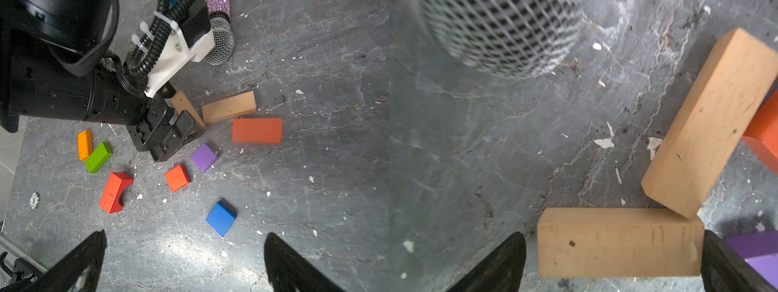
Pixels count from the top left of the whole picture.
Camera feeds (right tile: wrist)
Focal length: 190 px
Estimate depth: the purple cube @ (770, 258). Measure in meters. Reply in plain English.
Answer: From the lens, the purple cube @ (770, 258) is about 0.090 metres away.
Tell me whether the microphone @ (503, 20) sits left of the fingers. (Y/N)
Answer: Y
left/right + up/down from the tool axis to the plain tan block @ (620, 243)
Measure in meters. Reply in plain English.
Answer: Lining up the fingers on the plain tan block @ (620, 243) means moving them 0.005 metres right and 0.007 metres up.
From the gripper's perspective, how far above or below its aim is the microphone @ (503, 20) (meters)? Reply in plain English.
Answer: To line the gripper up with the microphone @ (503, 20) in its own frame, it must move 0.090 metres up.
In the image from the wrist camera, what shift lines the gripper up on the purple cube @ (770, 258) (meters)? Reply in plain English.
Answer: To point right at the purple cube @ (770, 258), I need to shift 0.074 metres right and 0.001 metres down.
